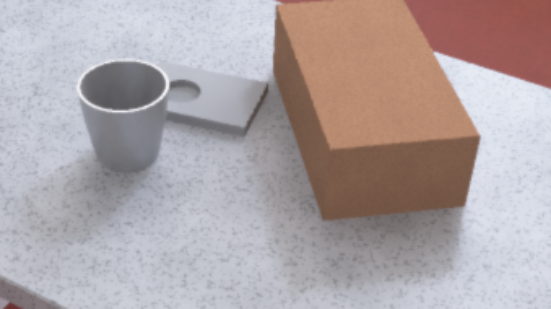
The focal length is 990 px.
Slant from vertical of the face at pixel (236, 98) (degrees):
90
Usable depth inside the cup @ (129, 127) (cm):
7.8
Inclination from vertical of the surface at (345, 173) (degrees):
0
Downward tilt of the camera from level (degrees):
39
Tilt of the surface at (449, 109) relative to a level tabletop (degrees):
0
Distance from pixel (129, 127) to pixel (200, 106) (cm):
12.9
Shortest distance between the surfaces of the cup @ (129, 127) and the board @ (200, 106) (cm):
2.9
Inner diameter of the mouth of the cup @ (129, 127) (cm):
8.0
